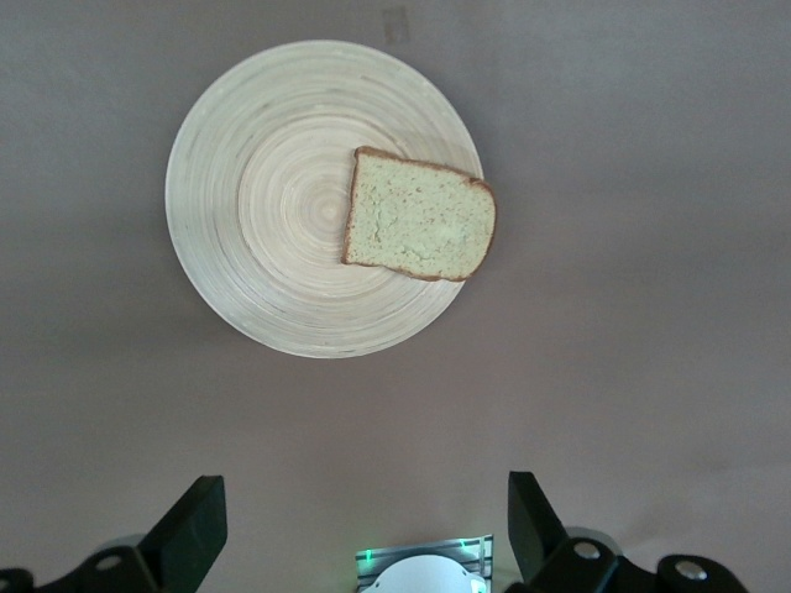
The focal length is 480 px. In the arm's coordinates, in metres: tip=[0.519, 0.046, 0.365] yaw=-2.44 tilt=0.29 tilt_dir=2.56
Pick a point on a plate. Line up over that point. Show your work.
Plate: pixel (262, 155)
Going straight down, the gripper lands at: (359, 243)
Error right in the image ≈ -0.090 m
Error up in the image ≈ 0.086 m
Image right, in the arm's axes = (cos(yaw), sin(yaw)) = (cos(-2.44), sin(-2.44)) = (-0.764, -0.645)
Image up, in the arm's axes = (-sin(yaw), cos(yaw)) = (0.645, -0.764)
Move = error right * image right + error up * image up = -0.090 * (-0.764, -0.645) + 0.086 * (0.645, -0.764) = (0.124, -0.008) m
New position = tip + move = (0.519, 0.046) + (0.124, -0.008) = (0.643, 0.038) m
Distance to move = sqrt(0.124^2 + (-0.008)^2) = 0.124 m
Lined up already (within 0.02 m)? 0.124 >= 0.02, so no
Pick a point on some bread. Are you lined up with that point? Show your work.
Bread: pixel (422, 216)
Going straight down, the gripper lands at: (359, 243)
Error right in the image ≈ 0.061 m
Error up in the image ≈ 0.027 m
Image right, in the arm's axes = (cos(yaw), sin(yaw)) = (cos(-2.44), sin(-2.44)) = (-0.764, -0.645)
Image up, in the arm's axes = (-sin(yaw), cos(yaw)) = (0.645, -0.764)
Move = error right * image right + error up * image up = 0.061 * (-0.764, -0.645) + 0.027 * (0.645, -0.764) = (-0.029, -0.060) m
New position = tip + move = (0.519, 0.046) + (-0.029, -0.060) = (0.490, -0.014) m
Distance to move = sqrt((-0.029)^2 + (-0.060)^2) = 0.067 m
Lined up (within 0.02 m)? 0.067 >= 0.02, so no
